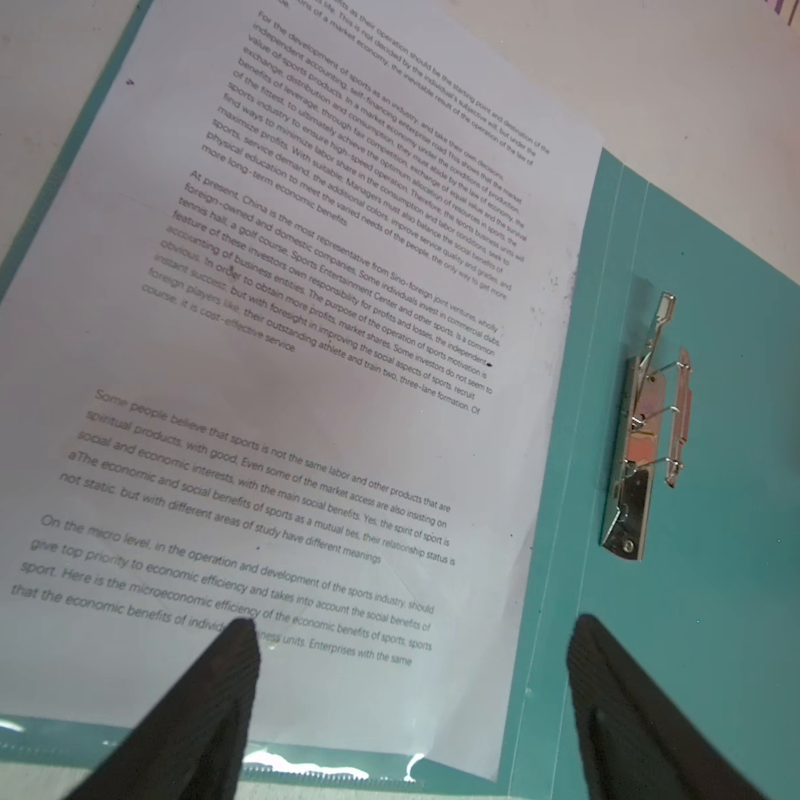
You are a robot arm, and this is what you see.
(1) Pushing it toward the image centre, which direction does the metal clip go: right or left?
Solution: Left
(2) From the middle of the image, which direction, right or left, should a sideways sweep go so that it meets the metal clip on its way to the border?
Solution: Right
